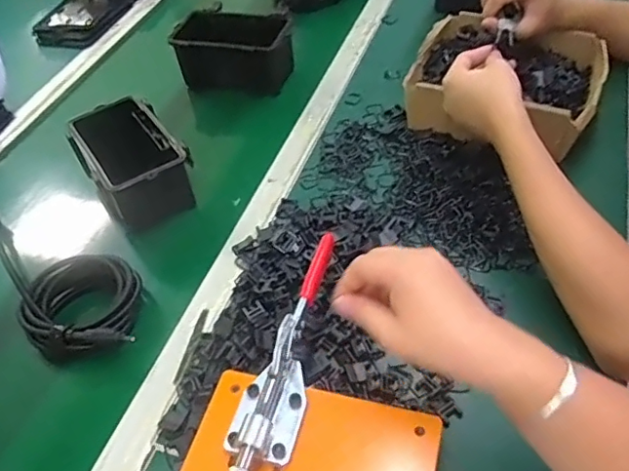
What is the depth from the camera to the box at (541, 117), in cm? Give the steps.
Opposite edges: (413, 63), (599, 104)
Actual size parallel to the image plane: about 26.2 cm
Size in pixels = sqrt((599 - 413)^2 + (104 - 63)^2) = 190 px
Focal length: about 550 px
Depth = focal length * actual size / size in pixels = 550 * 26.2 / 190 = 75.8 cm
